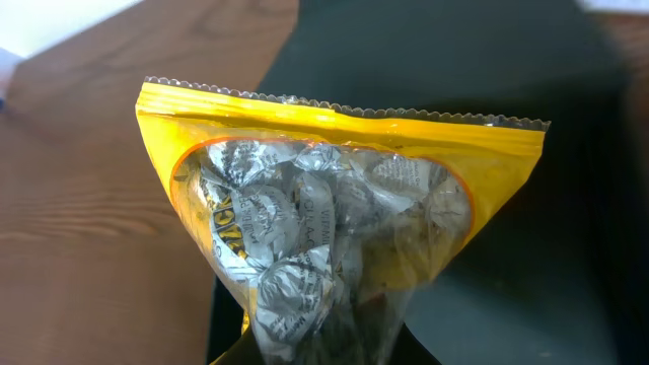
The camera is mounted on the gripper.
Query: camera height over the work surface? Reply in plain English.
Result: The lens's height over the work surface is 223 mm.
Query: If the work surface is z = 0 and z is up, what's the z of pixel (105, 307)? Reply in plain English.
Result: Relative to the work surface, the height of pixel (105, 307) is 0 mm.
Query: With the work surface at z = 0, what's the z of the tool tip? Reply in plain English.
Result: To bring its tips level with the work surface, the hand must descend 132 mm.
